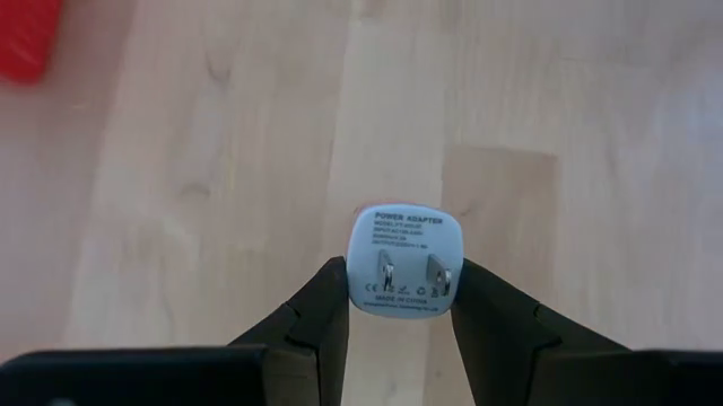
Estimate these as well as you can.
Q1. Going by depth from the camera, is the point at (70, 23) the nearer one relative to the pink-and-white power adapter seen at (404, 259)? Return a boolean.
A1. false

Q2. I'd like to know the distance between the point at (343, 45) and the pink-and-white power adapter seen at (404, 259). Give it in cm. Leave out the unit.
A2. 10.4

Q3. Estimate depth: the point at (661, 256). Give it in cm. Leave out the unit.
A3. 14.7

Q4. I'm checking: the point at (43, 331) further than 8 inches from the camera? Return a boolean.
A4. false

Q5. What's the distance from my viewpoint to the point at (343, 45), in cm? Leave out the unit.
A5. 15.6

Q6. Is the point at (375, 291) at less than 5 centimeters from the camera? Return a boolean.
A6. false

